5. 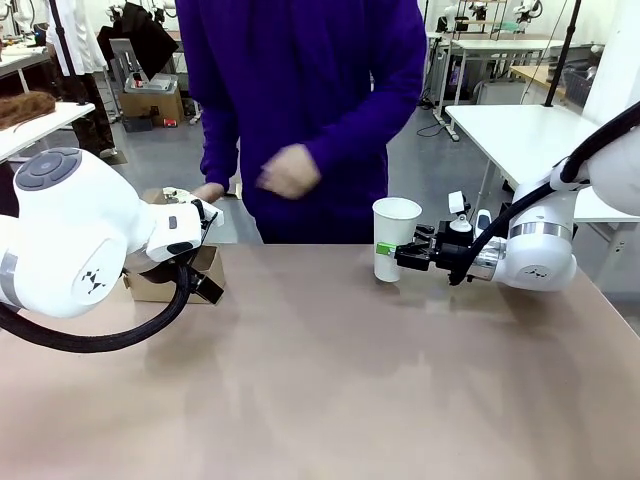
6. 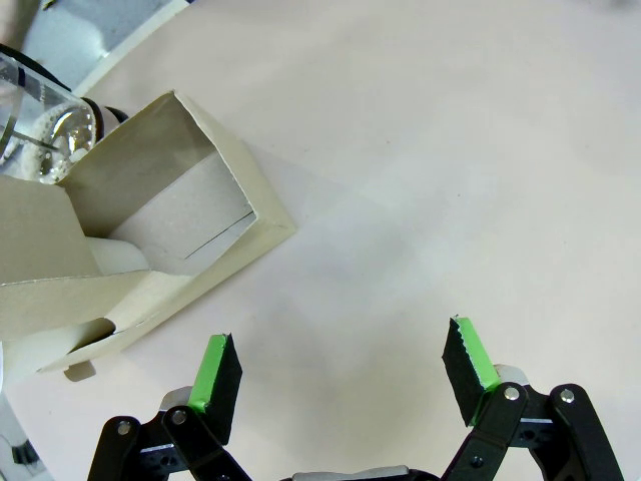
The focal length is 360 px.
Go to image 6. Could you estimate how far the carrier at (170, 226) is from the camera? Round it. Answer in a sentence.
The distance from the camera to the carrier at (170, 226) is 0.26 m.

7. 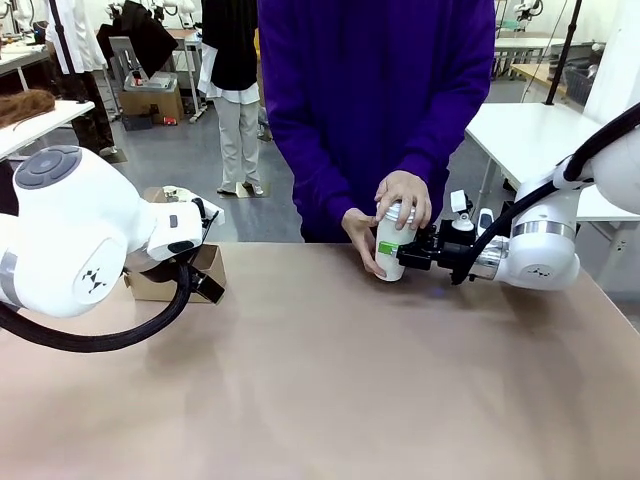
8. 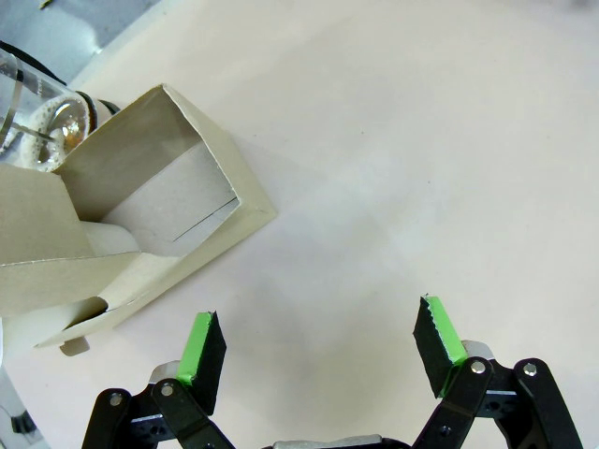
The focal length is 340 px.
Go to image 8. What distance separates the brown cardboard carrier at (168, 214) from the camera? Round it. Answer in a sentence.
Seen from the camera, the brown cardboard carrier at (168, 214) lies at a depth of 0.26 m.

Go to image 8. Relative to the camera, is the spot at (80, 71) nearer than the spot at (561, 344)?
no

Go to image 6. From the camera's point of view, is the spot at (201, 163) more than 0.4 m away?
no

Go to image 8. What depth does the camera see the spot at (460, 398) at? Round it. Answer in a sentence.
The spot at (460, 398) appears at a camera distance of 0.07 m.

